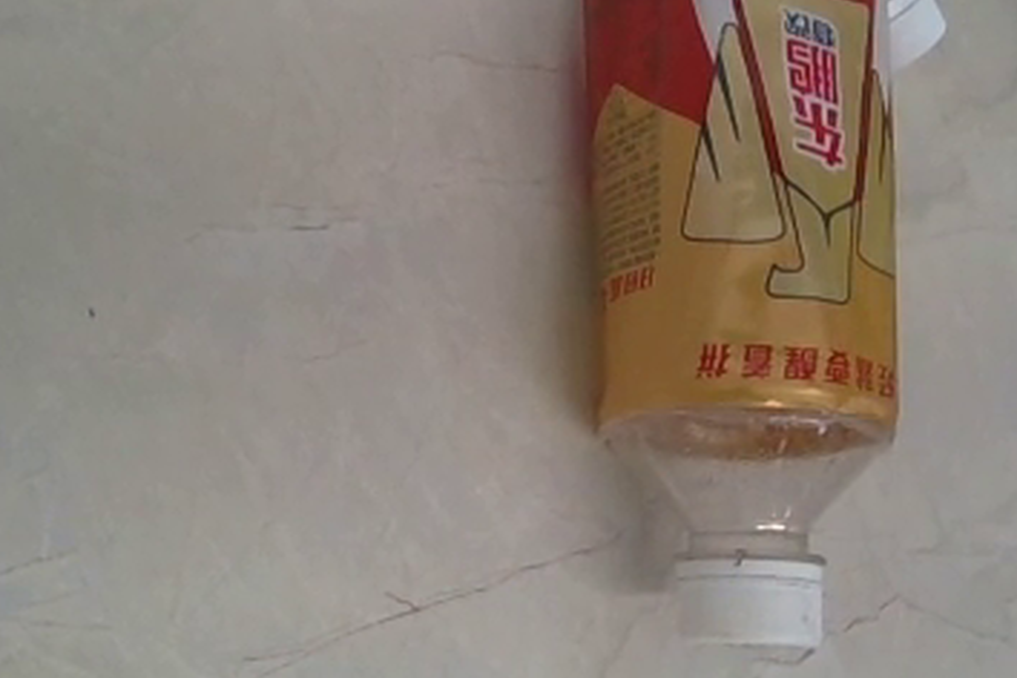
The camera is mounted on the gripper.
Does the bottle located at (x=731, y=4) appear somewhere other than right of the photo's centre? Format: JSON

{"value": "no"}

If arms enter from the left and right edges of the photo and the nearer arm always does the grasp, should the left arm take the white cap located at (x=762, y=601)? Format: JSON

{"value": "no"}

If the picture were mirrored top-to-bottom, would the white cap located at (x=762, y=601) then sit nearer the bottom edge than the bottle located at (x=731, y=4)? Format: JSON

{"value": "no"}

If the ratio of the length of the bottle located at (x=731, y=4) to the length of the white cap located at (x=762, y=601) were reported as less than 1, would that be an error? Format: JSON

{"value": "yes"}

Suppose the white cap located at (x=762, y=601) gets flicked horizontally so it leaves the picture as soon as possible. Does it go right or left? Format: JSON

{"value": "right"}

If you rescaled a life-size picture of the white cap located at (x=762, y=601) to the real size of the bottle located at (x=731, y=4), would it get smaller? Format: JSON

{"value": "no"}

